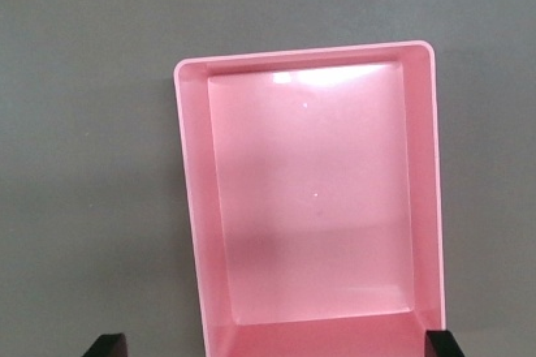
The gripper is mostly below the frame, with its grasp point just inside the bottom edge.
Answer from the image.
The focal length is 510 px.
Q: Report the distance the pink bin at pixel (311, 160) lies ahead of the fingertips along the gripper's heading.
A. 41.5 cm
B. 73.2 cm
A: A.
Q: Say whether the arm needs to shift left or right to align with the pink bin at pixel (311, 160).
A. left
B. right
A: B.
